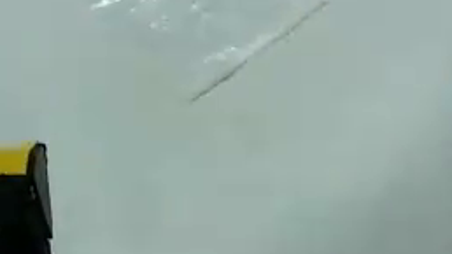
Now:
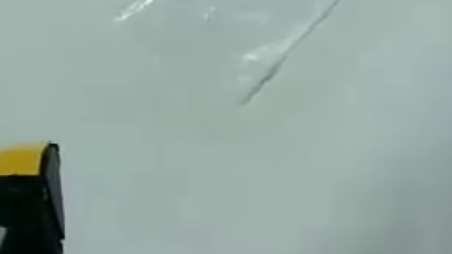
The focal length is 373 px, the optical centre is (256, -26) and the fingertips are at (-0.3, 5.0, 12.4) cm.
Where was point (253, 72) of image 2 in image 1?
[215, 71]
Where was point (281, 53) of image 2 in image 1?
[245, 56]
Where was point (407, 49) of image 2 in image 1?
[373, 67]
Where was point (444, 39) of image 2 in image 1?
[412, 61]
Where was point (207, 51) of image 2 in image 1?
[176, 46]
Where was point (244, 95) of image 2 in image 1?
[201, 90]
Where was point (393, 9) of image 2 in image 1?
[366, 27]
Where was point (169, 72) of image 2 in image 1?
[136, 61]
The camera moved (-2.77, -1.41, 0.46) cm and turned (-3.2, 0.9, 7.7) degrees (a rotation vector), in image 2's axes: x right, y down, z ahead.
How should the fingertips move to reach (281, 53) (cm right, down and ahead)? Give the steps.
Same point in image 1: (245, 56)
Lens distortion: small
Without the rotation = (245, 56) rotated by (3.2, -0.9, -7.7) degrees = (249, 36)
Shift in x = 249 - 281 = -32 px
Pixels from centre = 249 - 256 = -7 px
Depth = (focal length · move right - pixels from centre · move ahead) / shift = (373 · (-2.77) - (-7) · 0.46) / (-32) = (-1033.21 - (-3.22)) / (-32) = -1029.99 / (-32) = 32.2 cm
Right of the camera = (x - centre x) · depth / focal length = (281 - 256) · 32.2 / 373 = 2.2 cm
Down from the camera = (y - centre y) · depth / focal length = (53 - (-26)) · 32.2 / 373 = 6.8 cm
Offset = (right, down, depth) - fingertips = (2.2, 6.8, 32.2) - (-0.3, 5.0, 12.4) = (2.5, 1.8, 19.8) cm
Between the fingers? no
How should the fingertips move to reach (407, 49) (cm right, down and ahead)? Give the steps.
Same point in image 1: (373, 67)
Lens distortion: too large to triangulate
Depth by eye ≈ 27.4 cm
Right of the camera ≈ 12.0 cm
Down from the camera ≈ 6.0 cm
Offset = (right, down, depth) - fingertips = (12.0, 6.0, 27.4) - (-0.3, 5.0, 12.4) = (12.3, 1.0, 15.0) cm
Between the fingers? no
